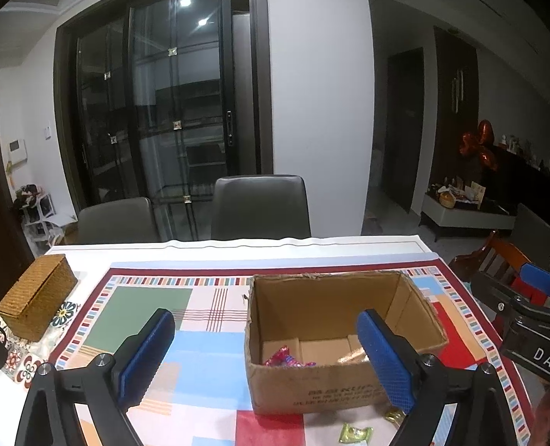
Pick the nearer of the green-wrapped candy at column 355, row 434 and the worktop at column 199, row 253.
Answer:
The green-wrapped candy is closer.
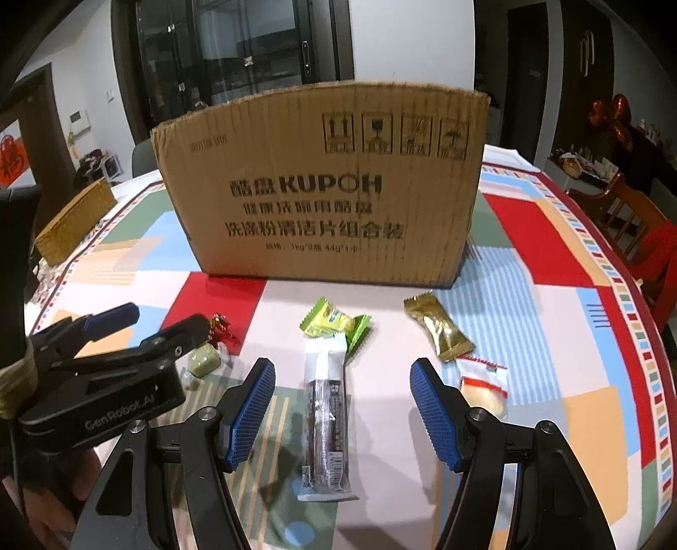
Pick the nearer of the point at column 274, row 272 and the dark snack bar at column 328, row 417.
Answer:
The dark snack bar at column 328, row 417 is closer.
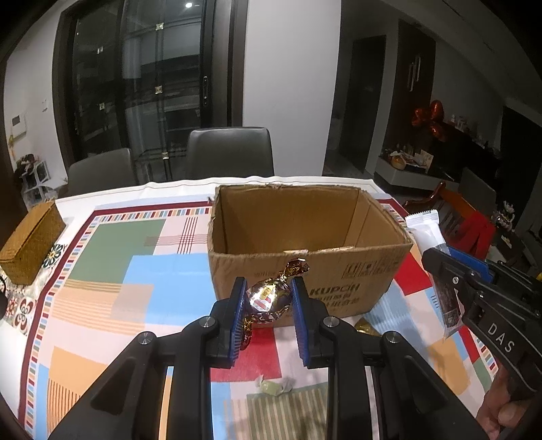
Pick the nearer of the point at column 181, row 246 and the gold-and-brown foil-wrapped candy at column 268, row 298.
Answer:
The gold-and-brown foil-wrapped candy at column 268, row 298 is closer.
